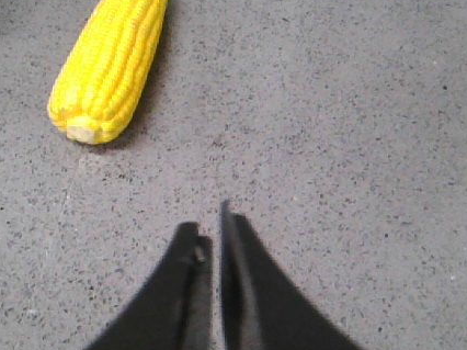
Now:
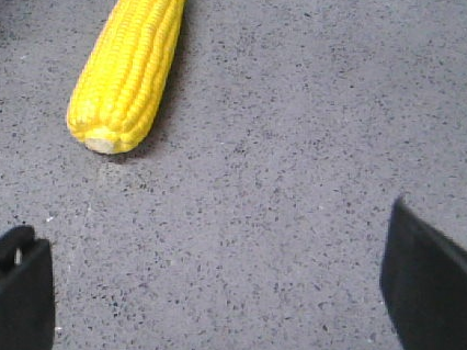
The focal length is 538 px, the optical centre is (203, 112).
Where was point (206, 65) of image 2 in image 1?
[187, 63]
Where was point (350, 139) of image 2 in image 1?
[324, 135]
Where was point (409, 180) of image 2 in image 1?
[379, 174]
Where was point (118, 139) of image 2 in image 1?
[99, 128]
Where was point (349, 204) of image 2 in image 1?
[322, 196]
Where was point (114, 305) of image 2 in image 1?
[90, 289]
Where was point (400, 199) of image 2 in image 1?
[371, 191]
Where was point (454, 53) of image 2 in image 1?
[423, 58]
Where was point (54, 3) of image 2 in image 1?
[38, 2]
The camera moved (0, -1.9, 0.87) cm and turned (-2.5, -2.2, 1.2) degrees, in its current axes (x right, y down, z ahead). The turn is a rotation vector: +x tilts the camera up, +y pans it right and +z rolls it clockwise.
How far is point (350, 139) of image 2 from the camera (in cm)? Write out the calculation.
Same point in image 1: (324, 135)
Lens distortion: small
Without the rotation = (324, 135) rotated by (2.5, 2.2, -1.2) degrees = (346, 109)
Shift in y = 109 − 139 = -30 px
Pixels from centre = 109 − 112 = -3 px
Depth = (focal length × move down − pixels from centre × move ahead) ÷ shift = (538 × (-1.9) − (-3) × 0.87) ÷ (-30) = (-1022.2 − (-2.61)) ÷ (-30) = -1019.59 ÷ (-30) = 34.0 cm
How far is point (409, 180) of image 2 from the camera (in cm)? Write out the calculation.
Same point in image 1: (379, 174)
Lens distortion: small
Without the rotation = (379, 174) rotated by (2.5, 2.2, -1.2) degrees = (402, 147)
Shift in y = 147 − 180 = -33 px
Pixels from centre = 147 − 112 = 35 px
Depth = (focal length × move down − pixels from centre × move ahead) ÷ shift = (538 × (-1.9) − 35 × 0.87) ÷ (-33) = (-1022.2 − 30.45) ÷ (-33) = -1052.65 ÷ (-33) = 31.9 cm
